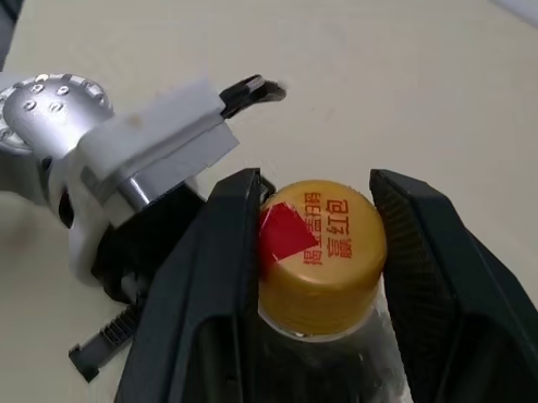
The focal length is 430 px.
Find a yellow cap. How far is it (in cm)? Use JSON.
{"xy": [317, 291], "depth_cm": 7.7}
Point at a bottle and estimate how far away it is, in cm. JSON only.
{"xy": [329, 349], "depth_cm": 9.8}
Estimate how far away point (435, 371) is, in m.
0.068
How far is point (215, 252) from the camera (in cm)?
6.8
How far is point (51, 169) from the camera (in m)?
0.189
